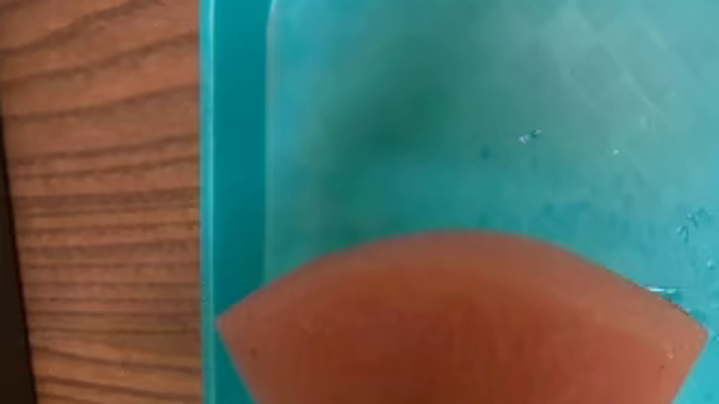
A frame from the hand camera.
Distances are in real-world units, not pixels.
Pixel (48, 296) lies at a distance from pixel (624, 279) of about 18.1 cm.
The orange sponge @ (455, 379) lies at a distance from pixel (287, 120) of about 14.6 cm.
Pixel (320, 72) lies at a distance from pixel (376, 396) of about 14.4 cm.
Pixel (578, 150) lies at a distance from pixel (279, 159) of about 8.9 cm.
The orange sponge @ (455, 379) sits 8.1 cm from the camera.
